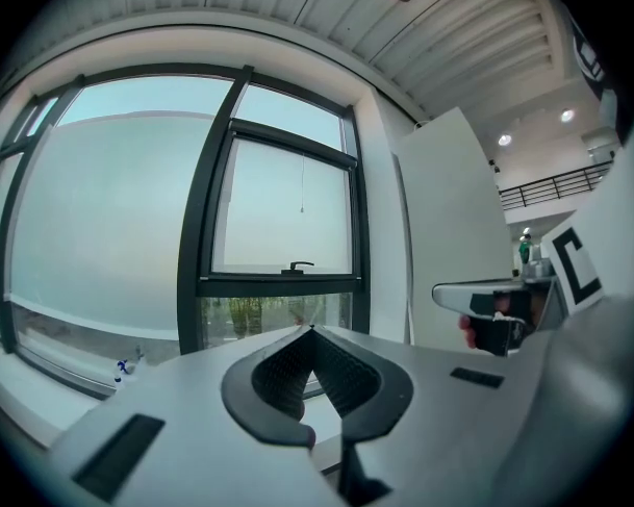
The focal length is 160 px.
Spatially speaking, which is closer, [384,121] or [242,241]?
[242,241]

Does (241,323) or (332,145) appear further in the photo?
(332,145)

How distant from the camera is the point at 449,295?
0.464 ft

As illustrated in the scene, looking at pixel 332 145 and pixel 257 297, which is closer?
pixel 257 297

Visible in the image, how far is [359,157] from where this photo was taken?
103.8 cm

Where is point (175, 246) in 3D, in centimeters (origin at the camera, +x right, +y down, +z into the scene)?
(-59.6, -3.0, 52.4)

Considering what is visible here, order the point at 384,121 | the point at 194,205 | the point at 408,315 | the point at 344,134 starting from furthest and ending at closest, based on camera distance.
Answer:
the point at 344,134, the point at 384,121, the point at 408,315, the point at 194,205

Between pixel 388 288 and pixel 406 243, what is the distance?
26.2 centimetres

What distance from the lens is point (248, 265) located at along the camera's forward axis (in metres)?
0.714

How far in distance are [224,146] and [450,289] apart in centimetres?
96.0

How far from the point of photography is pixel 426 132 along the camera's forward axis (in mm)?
601

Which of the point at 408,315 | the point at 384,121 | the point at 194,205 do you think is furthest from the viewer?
the point at 384,121

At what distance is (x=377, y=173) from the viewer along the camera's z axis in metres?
0.921

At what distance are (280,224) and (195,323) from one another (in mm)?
608

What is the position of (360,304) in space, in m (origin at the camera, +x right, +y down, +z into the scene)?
(0.274, 0.319, 0.942)

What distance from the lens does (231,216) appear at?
69.5 cm

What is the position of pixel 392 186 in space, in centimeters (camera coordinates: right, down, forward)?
(43.6, -37.9, 81.4)

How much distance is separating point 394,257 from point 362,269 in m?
0.208

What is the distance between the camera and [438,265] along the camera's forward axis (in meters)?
0.582

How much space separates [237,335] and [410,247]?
3.200 feet

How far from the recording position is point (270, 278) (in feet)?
2.259

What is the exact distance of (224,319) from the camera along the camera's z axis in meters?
0.655

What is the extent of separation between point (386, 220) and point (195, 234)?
945mm
